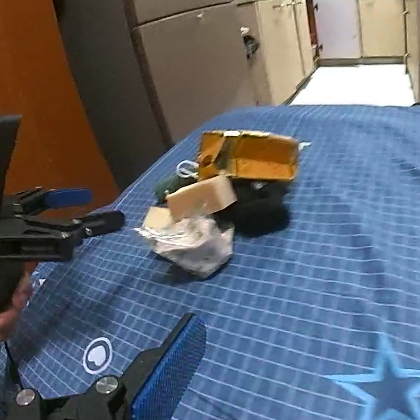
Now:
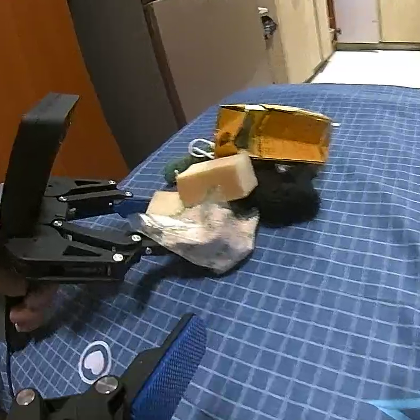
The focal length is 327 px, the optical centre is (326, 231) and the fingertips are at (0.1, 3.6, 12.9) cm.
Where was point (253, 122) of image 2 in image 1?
[231, 146]
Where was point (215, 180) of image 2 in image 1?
[200, 196]
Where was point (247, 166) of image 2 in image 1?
[227, 184]
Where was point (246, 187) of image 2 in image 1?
[226, 202]
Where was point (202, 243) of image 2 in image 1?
[192, 249]
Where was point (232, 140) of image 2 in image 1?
[214, 161]
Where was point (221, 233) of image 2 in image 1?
[208, 240]
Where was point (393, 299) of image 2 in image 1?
[350, 293]
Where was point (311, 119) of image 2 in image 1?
[282, 142]
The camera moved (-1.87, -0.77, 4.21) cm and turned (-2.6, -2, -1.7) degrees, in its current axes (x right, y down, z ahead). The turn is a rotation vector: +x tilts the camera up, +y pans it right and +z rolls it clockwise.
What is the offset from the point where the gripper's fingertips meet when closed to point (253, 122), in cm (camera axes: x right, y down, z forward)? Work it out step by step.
Match in image 1: (231, 146)
Lens distortion: small
Without the rotation = (231, 146) rotated by (2.6, 2, 1.7) degrees = (245, 128)
Disparity in x = 245 - 253 = -8 px, too small to triangulate
Depth by eye ≈ 25.1 cm
Right of the camera ≈ -6.0 cm
Down from the camera ≈ -8.9 cm
From the fingertips = (right, down, depth) - fingertips = (-6.0, -8.9, 25.1) - (0.1, 3.6, 12.9) = (-6.1, -12.5, 12.2) cm
Would the fingertips close on that exact spot? no
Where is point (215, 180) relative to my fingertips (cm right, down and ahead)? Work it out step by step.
Match in image 1: (200, 196)
Lens distortion: small
Without the rotation = (200, 196) rotated by (2.6, 2, 1.7) degrees = (214, 178)
Disparity in y = 178 - 180 = -2 px, too small to triangulate
Depth by eye ≈ 23.6 cm
Right of the camera ≈ -8.4 cm
Down from the camera ≈ -3.9 cm
From the fingertips = (right, down, depth) - fingertips = (-8.4, -3.9, 23.6) - (0.1, 3.6, 12.9) = (-8.5, -7.5, 10.7) cm
Would the fingertips close on that exact spot? no
